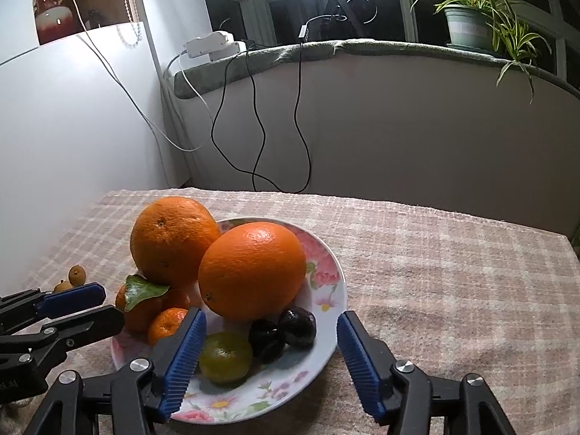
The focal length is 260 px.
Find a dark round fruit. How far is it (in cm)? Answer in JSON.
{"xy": [296, 325], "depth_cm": 14.1}
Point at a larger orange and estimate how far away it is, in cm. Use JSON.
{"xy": [252, 272], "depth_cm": 14.7}
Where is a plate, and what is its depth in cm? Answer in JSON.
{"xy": [278, 382], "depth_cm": 12.8}
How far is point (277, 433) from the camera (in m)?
0.124
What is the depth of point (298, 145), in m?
0.550
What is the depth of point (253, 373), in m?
0.146
